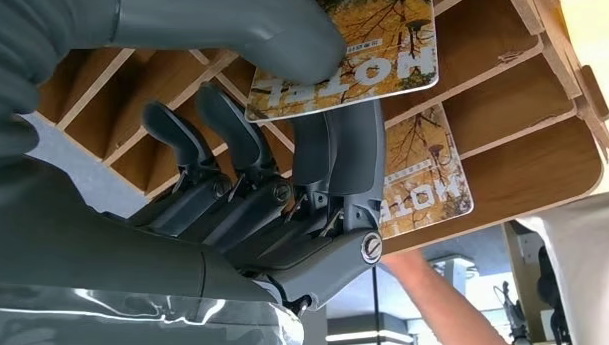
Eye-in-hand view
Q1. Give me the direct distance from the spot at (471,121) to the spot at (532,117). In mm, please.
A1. ~25 mm

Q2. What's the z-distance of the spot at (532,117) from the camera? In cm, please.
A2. Estimated at 15.2 cm.

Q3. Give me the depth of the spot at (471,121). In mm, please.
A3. Approximately 172 mm.

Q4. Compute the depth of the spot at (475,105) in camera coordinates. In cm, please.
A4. Looks like 17.3 cm.

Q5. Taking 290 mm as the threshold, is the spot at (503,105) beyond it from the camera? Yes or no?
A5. No

